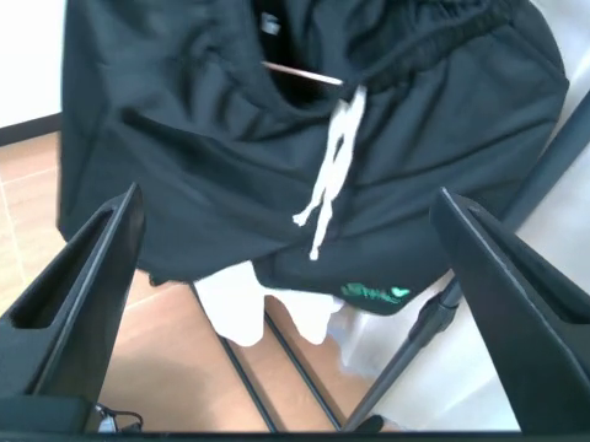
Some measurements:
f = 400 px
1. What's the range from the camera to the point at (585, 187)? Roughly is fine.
21 inches
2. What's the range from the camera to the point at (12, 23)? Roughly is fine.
59 inches
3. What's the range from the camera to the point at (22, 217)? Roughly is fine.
57 inches
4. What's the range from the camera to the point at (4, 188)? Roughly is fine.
60 inches
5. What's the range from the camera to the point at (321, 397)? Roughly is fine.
46 inches
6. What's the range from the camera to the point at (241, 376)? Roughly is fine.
46 inches
